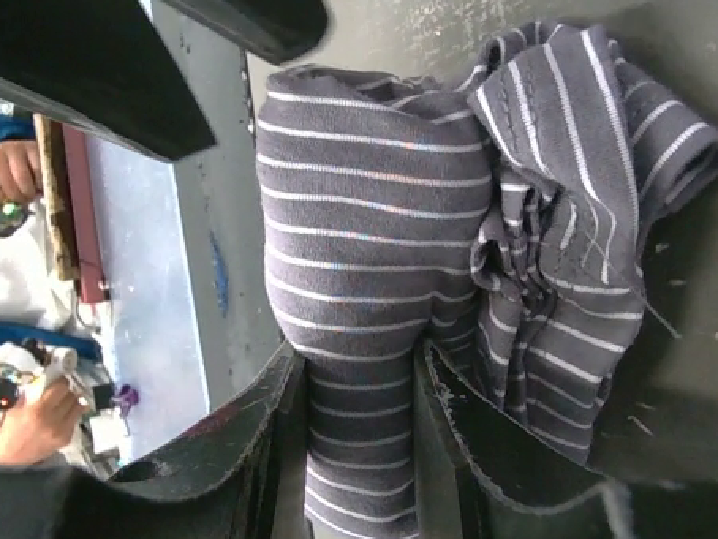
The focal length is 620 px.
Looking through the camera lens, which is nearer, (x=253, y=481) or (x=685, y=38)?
(x=253, y=481)

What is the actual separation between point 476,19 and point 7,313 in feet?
3.598

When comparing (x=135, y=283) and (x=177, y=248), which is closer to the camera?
(x=177, y=248)

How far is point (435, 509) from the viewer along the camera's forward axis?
0.092m

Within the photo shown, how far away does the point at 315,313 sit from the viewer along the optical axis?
12.3cm

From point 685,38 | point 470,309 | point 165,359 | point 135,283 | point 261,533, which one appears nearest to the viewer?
point 261,533

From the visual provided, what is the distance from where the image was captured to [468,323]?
131 millimetres

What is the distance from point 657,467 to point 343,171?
82 millimetres

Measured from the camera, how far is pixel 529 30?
12.2 centimetres

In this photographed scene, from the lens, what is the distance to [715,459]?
0.346ft

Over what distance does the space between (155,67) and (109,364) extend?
64.8cm

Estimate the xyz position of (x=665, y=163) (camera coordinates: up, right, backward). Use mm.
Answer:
(17, 48, -95)

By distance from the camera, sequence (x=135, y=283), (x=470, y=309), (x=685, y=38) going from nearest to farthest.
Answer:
(x=685, y=38) < (x=470, y=309) < (x=135, y=283)

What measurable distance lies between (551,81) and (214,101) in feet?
0.743

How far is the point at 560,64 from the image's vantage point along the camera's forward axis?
0.102 m

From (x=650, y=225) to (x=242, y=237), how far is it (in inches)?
8.57

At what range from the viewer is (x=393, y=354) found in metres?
0.126

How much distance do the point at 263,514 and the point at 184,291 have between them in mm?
331

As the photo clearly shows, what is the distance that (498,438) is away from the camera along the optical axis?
8.7 centimetres

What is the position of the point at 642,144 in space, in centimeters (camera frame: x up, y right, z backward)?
(2.0, 4.6, -9.8)

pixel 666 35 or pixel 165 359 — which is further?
pixel 165 359

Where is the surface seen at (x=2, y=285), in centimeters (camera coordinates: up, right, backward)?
(-2.5, -57.4, -101.2)

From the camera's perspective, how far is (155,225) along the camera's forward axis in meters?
0.427
